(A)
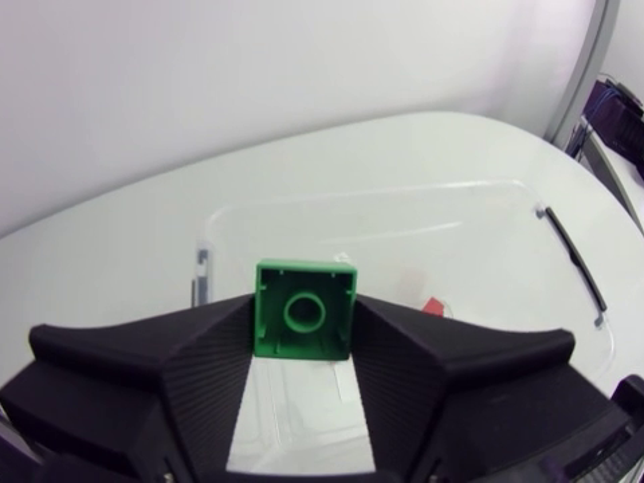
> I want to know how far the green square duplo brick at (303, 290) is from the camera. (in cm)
It's roughly 10.0 centimeters from the lens.
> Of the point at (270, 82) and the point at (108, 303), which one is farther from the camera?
The more distant is the point at (270, 82).
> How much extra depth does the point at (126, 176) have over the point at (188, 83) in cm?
About 6.0 centimeters further away.
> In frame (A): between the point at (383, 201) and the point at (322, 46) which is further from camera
It would be the point at (322, 46).
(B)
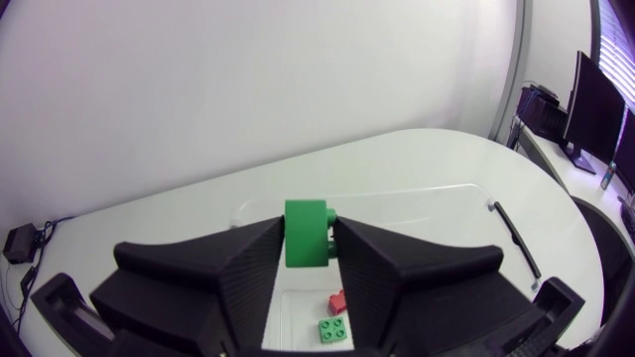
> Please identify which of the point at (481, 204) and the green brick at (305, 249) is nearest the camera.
The green brick at (305, 249) is in front.
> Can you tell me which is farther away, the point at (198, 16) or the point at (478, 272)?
My answer is the point at (198, 16).
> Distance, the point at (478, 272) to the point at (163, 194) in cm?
Best guess: 57.8 centimeters.
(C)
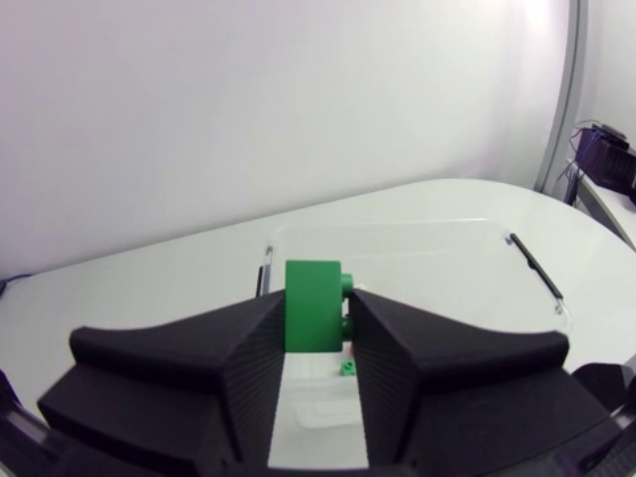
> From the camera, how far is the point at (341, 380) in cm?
Around 18.2 centimeters.
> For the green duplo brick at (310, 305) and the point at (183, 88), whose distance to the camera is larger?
It's the point at (183, 88).
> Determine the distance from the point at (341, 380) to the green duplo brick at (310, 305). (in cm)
They're about 11.0 centimeters apart.
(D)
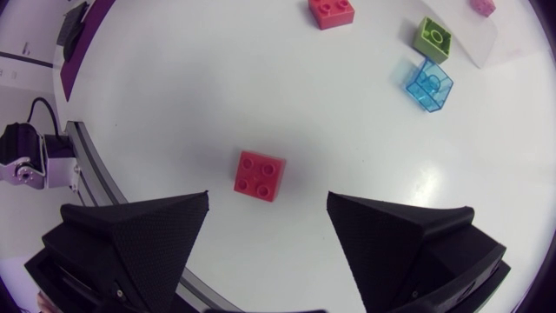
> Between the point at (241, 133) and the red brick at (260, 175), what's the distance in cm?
approx 4.3 centimeters
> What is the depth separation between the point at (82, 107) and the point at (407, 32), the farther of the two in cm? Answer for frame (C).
Something like 17.5 centimeters.
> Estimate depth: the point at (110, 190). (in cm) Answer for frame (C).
Maybe 47.4 centimeters.
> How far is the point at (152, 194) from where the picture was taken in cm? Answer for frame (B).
It's about 46.8 centimeters away.
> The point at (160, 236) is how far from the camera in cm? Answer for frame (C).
Its depth is about 58.1 centimeters.
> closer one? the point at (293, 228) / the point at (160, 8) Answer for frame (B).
The point at (293, 228).
